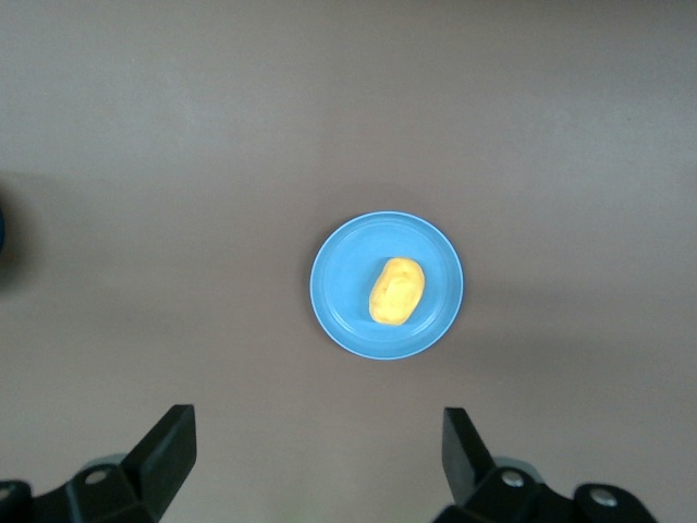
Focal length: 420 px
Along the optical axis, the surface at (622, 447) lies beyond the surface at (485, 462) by 496 millimeters.
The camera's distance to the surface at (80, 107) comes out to 531 millimeters.
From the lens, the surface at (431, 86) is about 524 millimeters away.
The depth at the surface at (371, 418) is 606 millimeters.
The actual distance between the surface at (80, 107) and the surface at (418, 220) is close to 455 millimeters.
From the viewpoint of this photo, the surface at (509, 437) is 609 millimeters away.
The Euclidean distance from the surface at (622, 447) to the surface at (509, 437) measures 168 millimeters.
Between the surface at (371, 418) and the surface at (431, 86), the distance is 458 millimeters.
